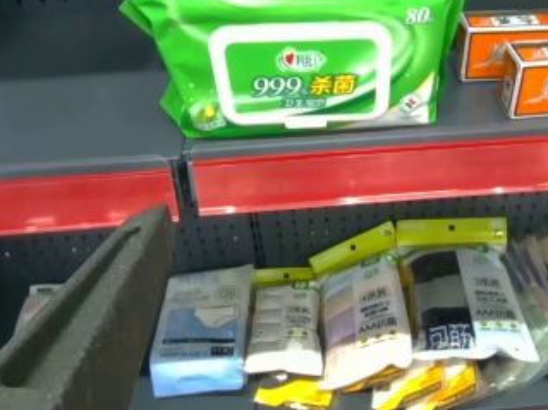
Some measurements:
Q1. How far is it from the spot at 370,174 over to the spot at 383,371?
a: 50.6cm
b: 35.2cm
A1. b

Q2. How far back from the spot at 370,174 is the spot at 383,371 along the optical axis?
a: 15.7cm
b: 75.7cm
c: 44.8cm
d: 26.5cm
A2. d

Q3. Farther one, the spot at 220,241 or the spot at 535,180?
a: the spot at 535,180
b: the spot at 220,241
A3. b

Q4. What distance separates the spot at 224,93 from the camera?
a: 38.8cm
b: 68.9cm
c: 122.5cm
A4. a

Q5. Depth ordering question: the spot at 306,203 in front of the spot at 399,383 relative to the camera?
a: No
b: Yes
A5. b

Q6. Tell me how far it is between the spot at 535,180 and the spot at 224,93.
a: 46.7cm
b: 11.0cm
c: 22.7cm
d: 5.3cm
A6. c

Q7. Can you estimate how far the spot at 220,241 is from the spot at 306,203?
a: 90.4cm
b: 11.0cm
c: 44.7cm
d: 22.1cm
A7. c

